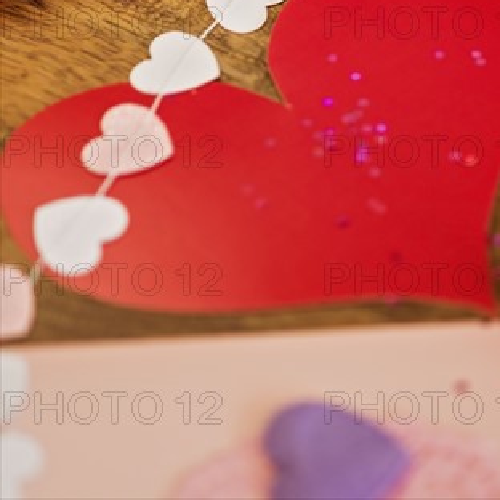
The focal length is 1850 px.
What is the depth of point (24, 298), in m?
0.481
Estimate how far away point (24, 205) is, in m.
0.497
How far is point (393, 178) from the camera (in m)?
0.505
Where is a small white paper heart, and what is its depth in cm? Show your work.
Position in the image: (77, 231)
Opposite edges: (39, 252), (124, 207)
Size in the image = sqrt((124 - 39)^2 + (252 - 207)^2) = 96 px
Actual size ≈ 2.6 cm
Depth = focal length * actual size / size in the image = 1850 * 2.6 / 96 = 50.1 cm
